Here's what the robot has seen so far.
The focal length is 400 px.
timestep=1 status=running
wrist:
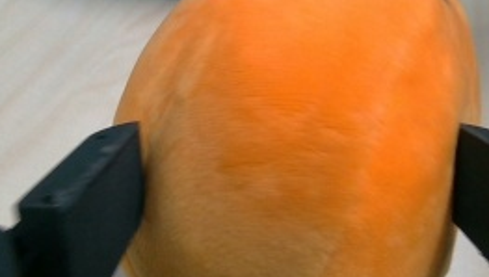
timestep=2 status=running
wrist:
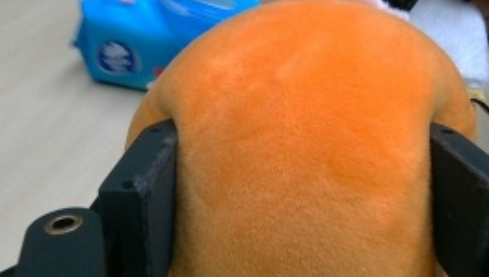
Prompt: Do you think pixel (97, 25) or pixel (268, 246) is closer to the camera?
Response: pixel (268, 246)

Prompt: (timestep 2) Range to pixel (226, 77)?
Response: 9 centimetres

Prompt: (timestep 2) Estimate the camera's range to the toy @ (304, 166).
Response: 8 centimetres

